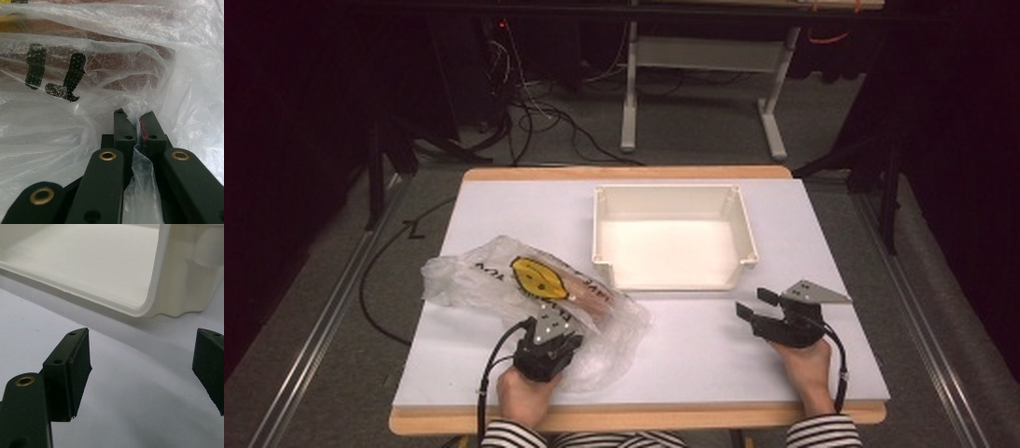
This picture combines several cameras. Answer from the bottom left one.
how far away is the white bin located at <81, 256> from the camera in this shot
I'd say 25 centimetres.

How far would I have to move to get from point <89, 252> to the white bin located at <81, 256> in a straight line?
Approximately 1 centimetre.

distance point <135, 378> and point <119, 285>
It comes to 10 centimetres.

Out of point <141, 278> and point <19, 391>, which one is the farther away?
Point <141, 278>.

What is the true 3D distance from point <19, 391> to point <141, 278>?
Somewhere around 17 centimetres.

Quick one: depth of point <73, 358>?
Somewhere near 8 centimetres.

Is point <89, 252> more than 60 centimetres from where the picture was taken? Return a boolean.
false

What's farther from the viewpoint: point <135, 378> or point <5, 252>?
Looks like point <5, 252>.

